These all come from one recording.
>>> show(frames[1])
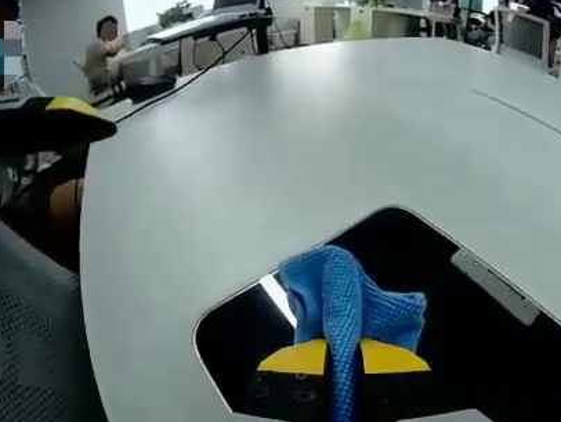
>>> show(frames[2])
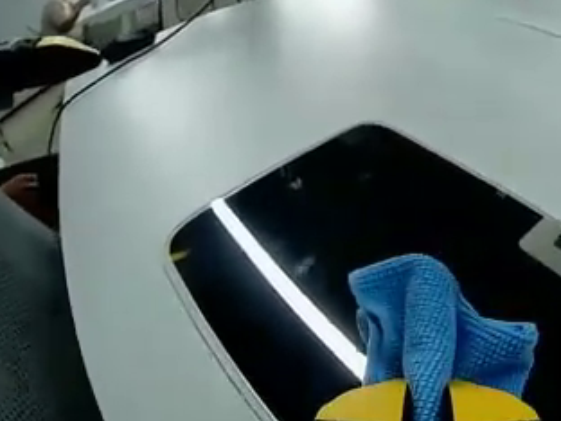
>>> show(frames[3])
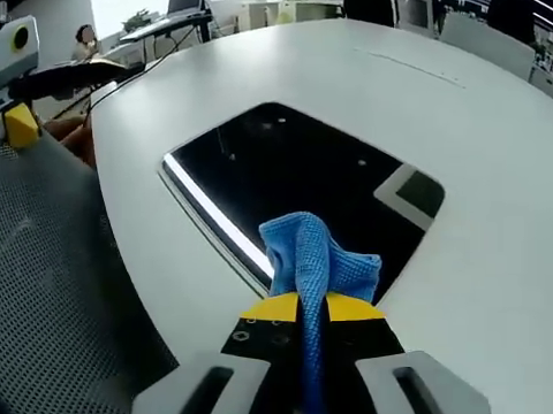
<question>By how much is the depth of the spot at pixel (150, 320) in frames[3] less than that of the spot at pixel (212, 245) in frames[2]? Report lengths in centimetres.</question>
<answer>6.6 centimetres</answer>
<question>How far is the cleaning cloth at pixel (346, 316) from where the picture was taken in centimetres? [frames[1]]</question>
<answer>~10.6 centimetres</answer>
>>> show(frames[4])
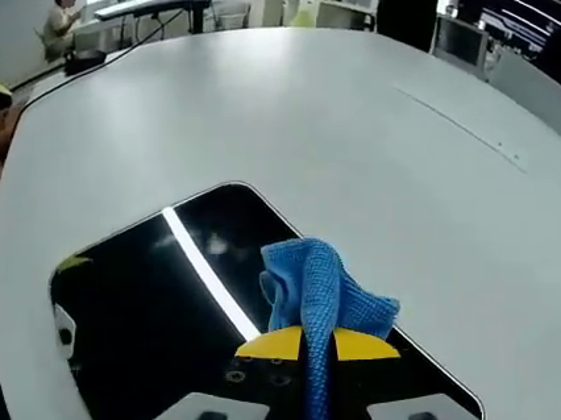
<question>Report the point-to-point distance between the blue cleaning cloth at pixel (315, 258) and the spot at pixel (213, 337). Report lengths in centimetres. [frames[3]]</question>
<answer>~7.6 centimetres</answer>
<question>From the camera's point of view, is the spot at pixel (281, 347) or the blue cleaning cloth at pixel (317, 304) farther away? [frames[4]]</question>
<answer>the blue cleaning cloth at pixel (317, 304)</answer>
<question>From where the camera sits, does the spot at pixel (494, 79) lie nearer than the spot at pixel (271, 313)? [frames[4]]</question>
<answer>no</answer>
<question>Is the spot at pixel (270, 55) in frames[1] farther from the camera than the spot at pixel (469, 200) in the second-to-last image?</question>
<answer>yes</answer>
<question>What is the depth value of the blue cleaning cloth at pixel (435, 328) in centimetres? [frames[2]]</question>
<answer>~10.4 centimetres</answer>
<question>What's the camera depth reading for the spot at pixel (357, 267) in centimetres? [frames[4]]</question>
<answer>~16.0 centimetres</answer>
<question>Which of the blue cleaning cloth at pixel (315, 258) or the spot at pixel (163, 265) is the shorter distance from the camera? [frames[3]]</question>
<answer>the blue cleaning cloth at pixel (315, 258)</answer>
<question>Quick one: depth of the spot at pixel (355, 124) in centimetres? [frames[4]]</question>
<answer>~29.1 centimetres</answer>
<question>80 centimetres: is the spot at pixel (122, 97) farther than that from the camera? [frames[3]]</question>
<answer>no</answer>
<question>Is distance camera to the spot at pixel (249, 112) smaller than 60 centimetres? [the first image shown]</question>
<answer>yes</answer>
